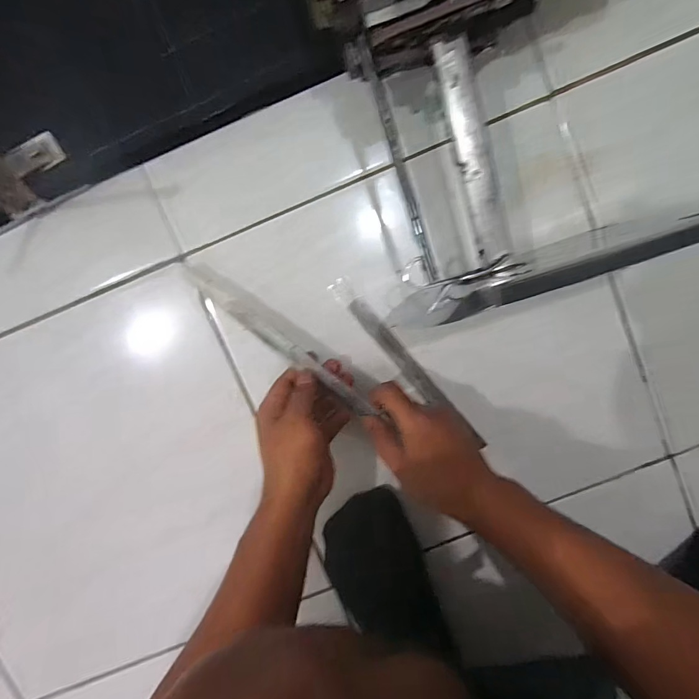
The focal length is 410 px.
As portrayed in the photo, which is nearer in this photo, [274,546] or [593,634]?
[593,634]

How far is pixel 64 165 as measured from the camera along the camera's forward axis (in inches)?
15.56

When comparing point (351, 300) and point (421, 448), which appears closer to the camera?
point (421, 448)

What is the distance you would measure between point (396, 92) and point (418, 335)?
0.774ft

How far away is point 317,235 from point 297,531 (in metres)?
0.282

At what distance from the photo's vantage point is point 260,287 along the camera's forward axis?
422 mm

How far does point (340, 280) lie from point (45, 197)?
29.7 cm

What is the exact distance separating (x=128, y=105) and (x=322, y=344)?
290 millimetres

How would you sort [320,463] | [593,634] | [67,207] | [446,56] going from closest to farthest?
[593,634] → [446,56] → [320,463] → [67,207]

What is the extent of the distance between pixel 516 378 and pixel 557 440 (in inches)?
3.33

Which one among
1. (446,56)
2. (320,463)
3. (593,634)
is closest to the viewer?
(593,634)

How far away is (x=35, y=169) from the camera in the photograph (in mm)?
386

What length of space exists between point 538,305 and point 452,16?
0.881 ft

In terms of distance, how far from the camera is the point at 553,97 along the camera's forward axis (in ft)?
1.317

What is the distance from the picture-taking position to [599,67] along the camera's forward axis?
0.395 m

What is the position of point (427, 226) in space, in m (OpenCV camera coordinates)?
(0.081, -0.129, 0.429)

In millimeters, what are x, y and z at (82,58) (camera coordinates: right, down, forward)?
(-233, -254, 358)

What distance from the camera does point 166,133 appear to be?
402 millimetres

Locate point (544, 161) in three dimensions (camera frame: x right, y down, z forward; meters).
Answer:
(0.196, -0.188, 0.412)

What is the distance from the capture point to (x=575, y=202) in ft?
1.357

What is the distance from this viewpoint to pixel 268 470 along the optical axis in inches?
13.78

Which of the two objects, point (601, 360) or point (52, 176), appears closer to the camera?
point (52, 176)

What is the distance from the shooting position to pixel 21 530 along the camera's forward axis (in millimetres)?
510
